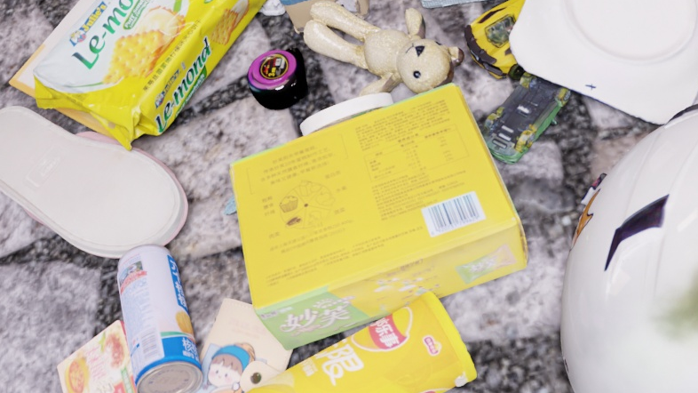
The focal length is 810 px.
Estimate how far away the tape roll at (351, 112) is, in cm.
72.5
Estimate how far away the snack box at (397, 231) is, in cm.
66.4
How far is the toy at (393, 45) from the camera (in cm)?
76.5
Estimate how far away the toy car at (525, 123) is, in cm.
69.6
